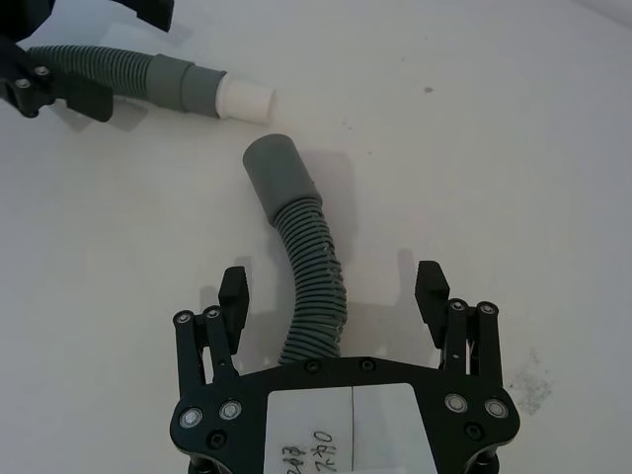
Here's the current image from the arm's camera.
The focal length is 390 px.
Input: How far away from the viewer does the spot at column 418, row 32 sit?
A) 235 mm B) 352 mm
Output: A
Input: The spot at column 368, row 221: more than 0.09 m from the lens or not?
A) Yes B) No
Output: A
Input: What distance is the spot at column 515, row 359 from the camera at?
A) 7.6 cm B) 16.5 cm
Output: B
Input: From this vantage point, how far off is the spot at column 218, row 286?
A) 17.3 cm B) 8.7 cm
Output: A
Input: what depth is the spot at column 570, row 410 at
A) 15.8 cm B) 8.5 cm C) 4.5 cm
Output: A
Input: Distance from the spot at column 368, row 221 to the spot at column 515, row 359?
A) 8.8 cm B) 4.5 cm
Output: A
